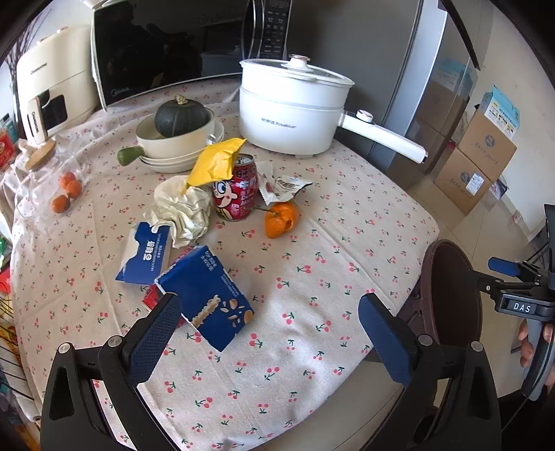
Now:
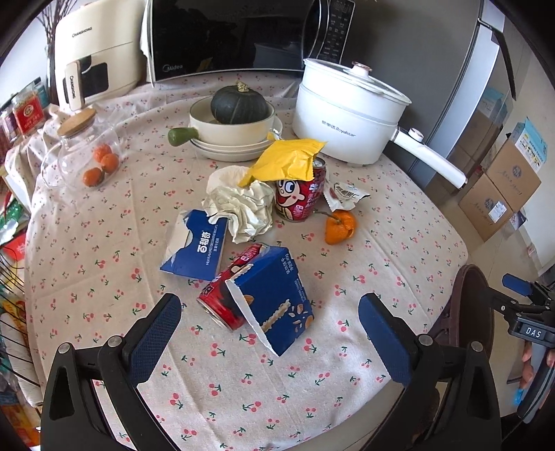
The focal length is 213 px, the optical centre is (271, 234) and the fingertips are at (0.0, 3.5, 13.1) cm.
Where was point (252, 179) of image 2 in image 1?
[187, 186]
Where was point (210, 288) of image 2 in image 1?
[149, 291]
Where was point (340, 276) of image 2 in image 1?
[282, 269]
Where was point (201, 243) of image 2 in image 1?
[147, 252]
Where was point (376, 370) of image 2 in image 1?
[331, 362]
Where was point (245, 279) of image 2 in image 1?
[165, 278]
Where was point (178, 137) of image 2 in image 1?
[126, 157]
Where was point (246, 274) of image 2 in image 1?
[168, 274]
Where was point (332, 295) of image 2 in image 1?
[273, 288]
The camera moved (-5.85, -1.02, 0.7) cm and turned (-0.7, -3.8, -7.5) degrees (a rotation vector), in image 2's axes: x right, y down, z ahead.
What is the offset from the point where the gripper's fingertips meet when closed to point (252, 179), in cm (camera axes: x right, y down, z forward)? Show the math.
Same point in image 1: (187, 186)
Lens distortion: too large to triangulate
Depth by eye ~ 26.1 cm
Right of the camera ~ -2.4 cm
Down from the camera ~ -6.9 cm
From the fingertips = (right, down, depth) - fingertips = (-2.4, -6.9, 26.1) - (0.0, 3.5, 13.1) = (-2.4, -10.4, 13.0) cm
Between the fingers? no
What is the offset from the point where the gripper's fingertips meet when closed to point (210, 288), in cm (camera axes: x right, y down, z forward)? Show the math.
Same point in image 1: (149, 291)
Lens distortion: too large to triangulate
Depth by eye ~ 17.9 cm
Right of the camera ~ -5.4 cm
Down from the camera ~ 4.8 cm
From the fingertips = (right, down, depth) - fingertips = (-5.4, 4.8, 17.9) - (0.0, 3.5, 13.1) = (-5.4, 1.3, 4.8) cm
Between the fingers? no
